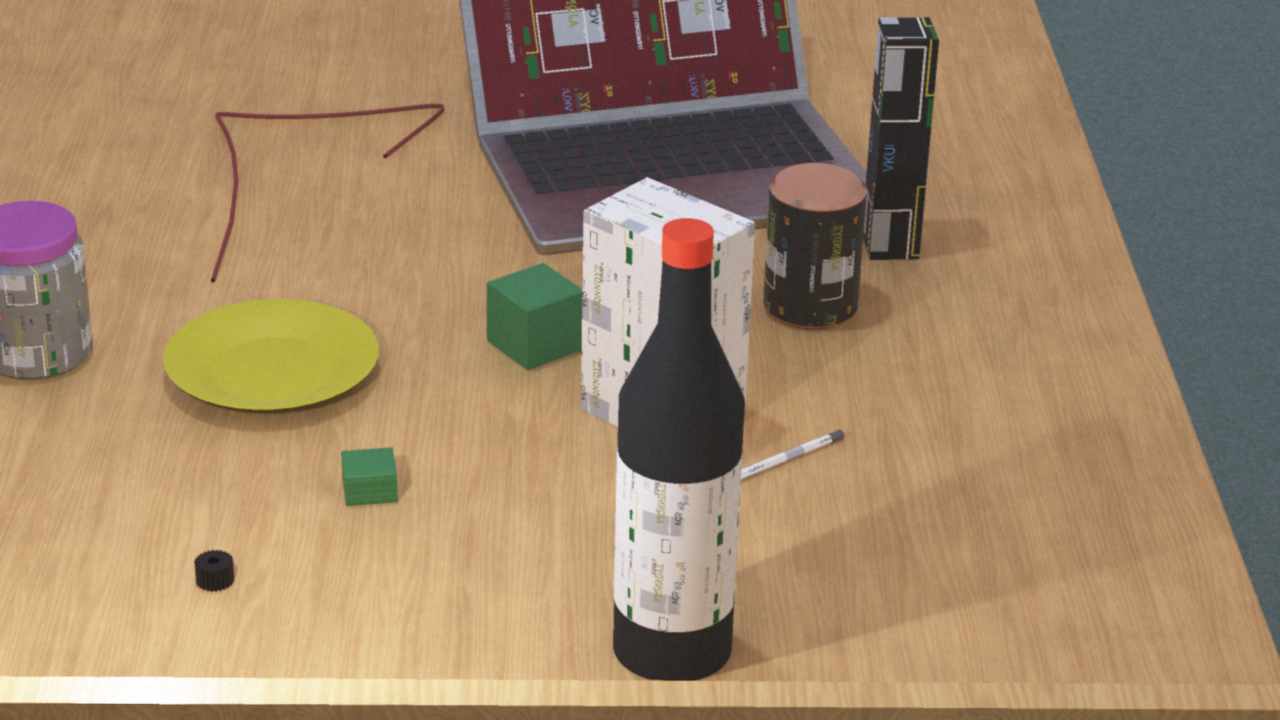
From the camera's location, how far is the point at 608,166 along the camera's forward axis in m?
2.190

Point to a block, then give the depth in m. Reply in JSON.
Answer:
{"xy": [534, 315], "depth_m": 1.908}

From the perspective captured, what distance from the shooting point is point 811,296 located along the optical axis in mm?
1972

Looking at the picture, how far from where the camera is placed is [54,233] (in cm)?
186.4

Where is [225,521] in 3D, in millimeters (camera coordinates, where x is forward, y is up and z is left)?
(1755, -109, 281)

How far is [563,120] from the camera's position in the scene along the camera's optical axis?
225.7 cm

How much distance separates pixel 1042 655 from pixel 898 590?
0.109 m

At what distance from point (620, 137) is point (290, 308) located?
1.300 ft

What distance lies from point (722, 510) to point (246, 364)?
0.504 meters

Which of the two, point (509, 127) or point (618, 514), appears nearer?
point (618, 514)

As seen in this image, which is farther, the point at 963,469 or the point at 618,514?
the point at 963,469

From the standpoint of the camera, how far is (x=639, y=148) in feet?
7.284

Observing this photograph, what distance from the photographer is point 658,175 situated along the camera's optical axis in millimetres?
2178

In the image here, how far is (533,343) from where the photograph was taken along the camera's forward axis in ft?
6.300

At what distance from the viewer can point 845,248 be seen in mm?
1957

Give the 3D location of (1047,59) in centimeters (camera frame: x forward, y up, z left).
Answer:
(242.7, 28.2, -38.2)

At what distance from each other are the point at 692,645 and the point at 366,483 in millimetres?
288

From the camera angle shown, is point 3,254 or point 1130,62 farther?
point 1130,62
